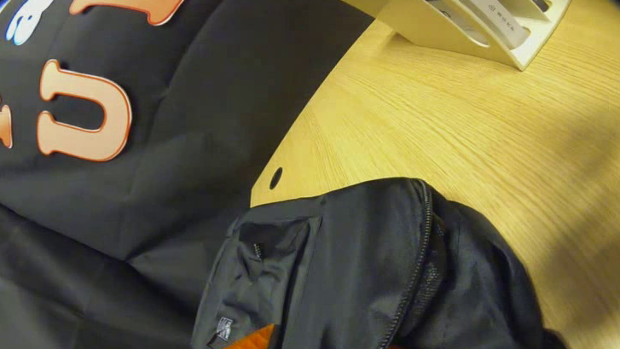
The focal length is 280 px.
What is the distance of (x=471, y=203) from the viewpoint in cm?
17.5

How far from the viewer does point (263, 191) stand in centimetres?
67.4

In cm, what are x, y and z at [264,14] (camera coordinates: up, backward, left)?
(41.1, -50.6, 9.5)

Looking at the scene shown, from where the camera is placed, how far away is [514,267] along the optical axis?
101mm

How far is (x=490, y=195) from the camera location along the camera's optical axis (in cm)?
16.3

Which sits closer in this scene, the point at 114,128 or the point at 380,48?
the point at 380,48

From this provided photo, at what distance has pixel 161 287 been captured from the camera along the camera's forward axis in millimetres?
833

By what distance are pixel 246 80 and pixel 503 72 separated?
54.7cm

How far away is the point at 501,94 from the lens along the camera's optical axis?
0.611 feet

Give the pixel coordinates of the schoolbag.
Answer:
(360, 292)

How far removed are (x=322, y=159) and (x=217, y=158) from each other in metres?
0.397

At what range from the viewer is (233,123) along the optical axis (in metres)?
0.673

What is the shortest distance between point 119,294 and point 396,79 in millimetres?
1028

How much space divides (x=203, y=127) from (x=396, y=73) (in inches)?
19.74

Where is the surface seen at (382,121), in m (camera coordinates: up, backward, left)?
(0.078, -0.332, -0.091)

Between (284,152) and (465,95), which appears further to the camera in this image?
(284,152)

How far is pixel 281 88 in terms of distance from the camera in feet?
2.109

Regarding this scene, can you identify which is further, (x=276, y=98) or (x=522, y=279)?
(x=276, y=98)
